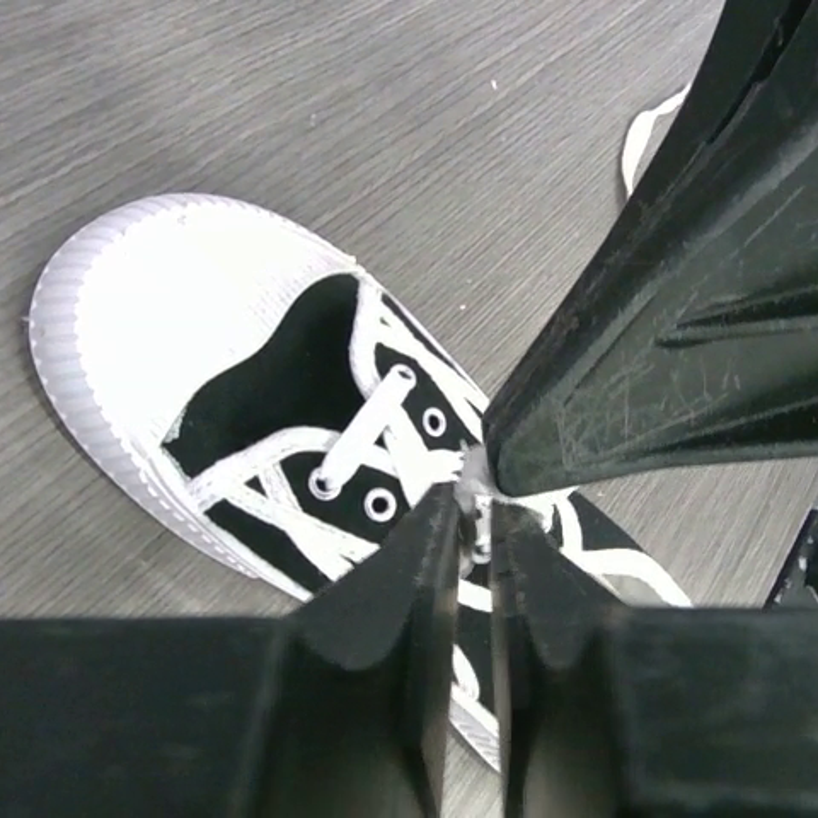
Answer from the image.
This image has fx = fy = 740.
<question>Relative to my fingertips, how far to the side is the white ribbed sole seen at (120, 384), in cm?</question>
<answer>left by 8.3 centimetres</answer>
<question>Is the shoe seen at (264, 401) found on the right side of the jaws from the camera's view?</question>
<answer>no</answer>
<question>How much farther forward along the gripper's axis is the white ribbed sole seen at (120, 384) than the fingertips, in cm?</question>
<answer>about 3.4 centimetres</answer>
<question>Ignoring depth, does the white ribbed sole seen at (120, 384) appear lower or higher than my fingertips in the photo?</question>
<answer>higher</answer>
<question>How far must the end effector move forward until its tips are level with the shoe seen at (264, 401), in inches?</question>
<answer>about 1.7 inches</answer>
